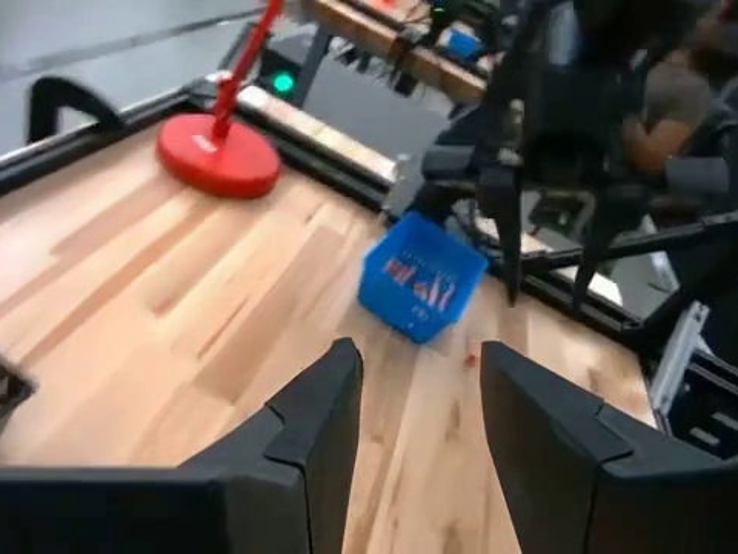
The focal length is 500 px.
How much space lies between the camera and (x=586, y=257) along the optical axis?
33.5 cm

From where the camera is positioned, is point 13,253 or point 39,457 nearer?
point 39,457

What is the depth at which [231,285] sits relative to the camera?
0.481 metres

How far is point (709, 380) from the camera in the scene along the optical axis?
0.697m

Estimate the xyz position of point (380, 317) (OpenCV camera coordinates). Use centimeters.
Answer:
(1.2, 4.3, 53.3)

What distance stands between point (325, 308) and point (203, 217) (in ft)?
0.545

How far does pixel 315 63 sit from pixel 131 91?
1.205 m

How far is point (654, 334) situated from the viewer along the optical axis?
68.0 centimetres

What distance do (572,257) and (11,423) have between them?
61.6 cm

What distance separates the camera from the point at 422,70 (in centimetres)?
156.8

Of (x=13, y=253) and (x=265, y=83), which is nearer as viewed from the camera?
(x=13, y=253)

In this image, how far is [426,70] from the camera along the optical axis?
61.54 inches

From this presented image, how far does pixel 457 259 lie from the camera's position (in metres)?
0.616

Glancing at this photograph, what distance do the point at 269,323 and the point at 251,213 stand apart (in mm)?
168

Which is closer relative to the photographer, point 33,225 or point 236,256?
point 33,225

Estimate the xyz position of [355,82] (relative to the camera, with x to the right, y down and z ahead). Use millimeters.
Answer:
(-41, -612, 1570)

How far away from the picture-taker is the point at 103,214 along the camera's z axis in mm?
481

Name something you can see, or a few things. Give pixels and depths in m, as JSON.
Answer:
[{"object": "blue basket", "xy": [420, 277], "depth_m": 0.614}]
